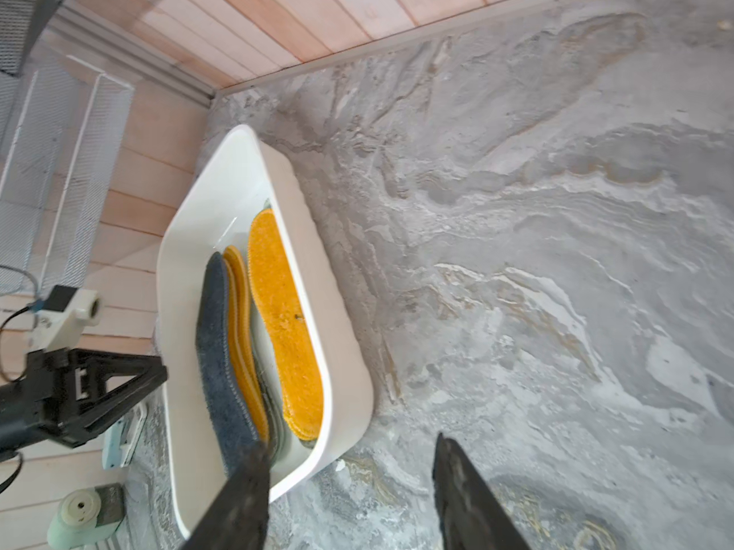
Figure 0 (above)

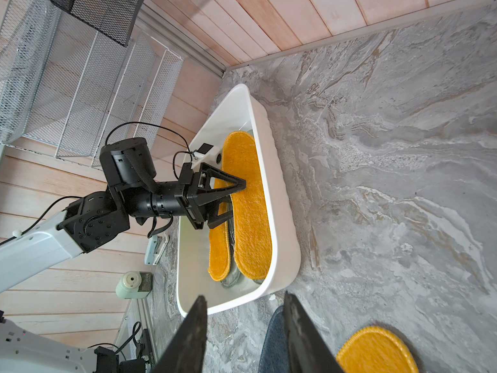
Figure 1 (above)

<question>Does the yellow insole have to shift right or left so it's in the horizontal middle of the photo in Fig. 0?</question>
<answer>right</answer>
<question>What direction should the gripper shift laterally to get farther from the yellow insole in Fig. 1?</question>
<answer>left</answer>
